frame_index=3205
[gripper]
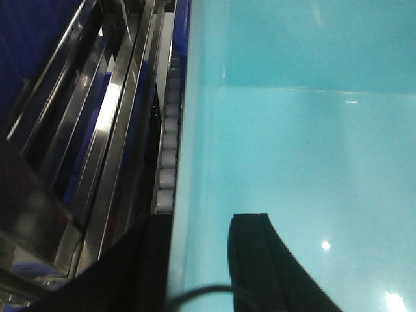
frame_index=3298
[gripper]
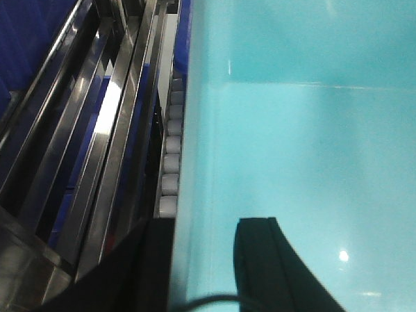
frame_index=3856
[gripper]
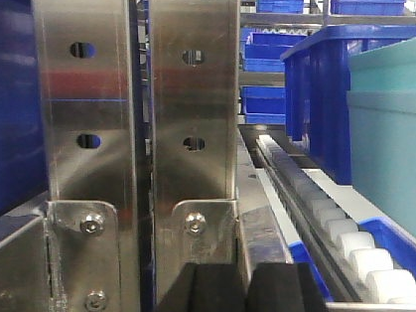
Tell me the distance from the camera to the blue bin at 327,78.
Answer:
526 mm
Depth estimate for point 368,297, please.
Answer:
289 mm
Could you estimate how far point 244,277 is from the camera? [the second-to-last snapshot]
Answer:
87 mm
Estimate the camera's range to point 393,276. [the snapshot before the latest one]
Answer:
199 mm
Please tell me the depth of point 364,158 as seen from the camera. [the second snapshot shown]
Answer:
206 mm
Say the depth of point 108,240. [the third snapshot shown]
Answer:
275 mm
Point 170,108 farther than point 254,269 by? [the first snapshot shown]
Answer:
479 mm
